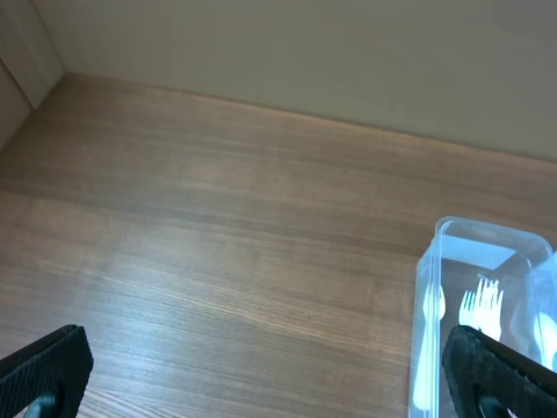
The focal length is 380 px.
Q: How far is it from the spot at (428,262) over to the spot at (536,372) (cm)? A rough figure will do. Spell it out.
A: Forty-five centimetres.
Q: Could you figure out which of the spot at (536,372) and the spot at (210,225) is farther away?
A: The spot at (210,225).
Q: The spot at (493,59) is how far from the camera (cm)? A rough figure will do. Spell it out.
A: Fifty-one centimetres.
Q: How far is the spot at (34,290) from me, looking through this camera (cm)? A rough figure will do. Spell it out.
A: Forty-nine centimetres.
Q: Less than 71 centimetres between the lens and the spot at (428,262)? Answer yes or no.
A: Yes.
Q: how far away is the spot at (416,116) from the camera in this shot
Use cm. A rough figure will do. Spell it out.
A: Sixty-two centimetres.
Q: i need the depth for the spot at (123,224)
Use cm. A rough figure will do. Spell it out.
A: Fifty-five centimetres.
